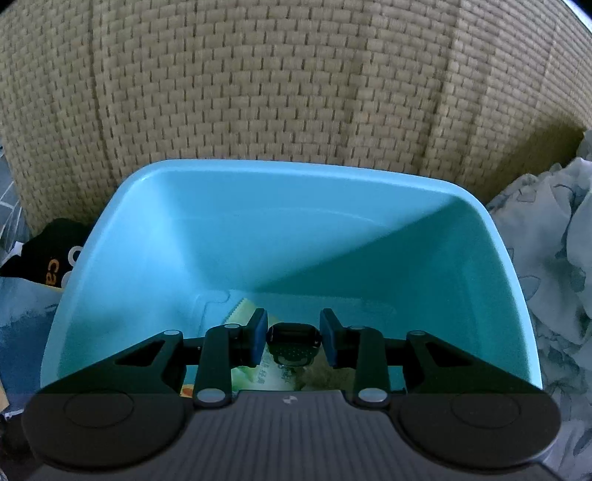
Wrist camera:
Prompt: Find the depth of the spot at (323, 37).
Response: 18.2 cm

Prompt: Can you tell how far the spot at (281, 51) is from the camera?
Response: 19.2 cm

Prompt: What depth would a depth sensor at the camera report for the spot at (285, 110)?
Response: 23.1 cm

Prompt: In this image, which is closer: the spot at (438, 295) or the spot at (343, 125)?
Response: the spot at (438, 295)

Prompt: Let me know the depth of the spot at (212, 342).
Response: 8.7 cm

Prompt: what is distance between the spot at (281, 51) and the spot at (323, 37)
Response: 3.8 cm

